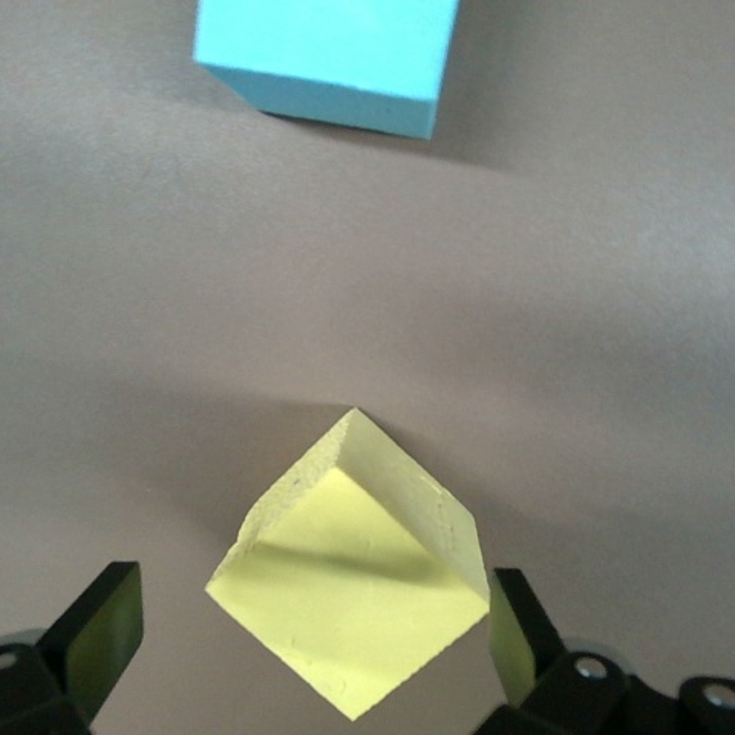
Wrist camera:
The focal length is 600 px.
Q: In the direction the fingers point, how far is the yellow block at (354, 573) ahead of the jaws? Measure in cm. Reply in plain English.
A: The remaining forward travel before the fingers are even with the yellow block at (354, 573) is 0.8 cm.
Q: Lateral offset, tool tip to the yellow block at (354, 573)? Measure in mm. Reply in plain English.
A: The side offset from the fingertips to the yellow block at (354, 573) works out to 10 mm to the right.
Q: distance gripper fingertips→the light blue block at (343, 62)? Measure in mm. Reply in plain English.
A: From the fingertips, the distance to the light blue block at (343, 62) comes to 138 mm.
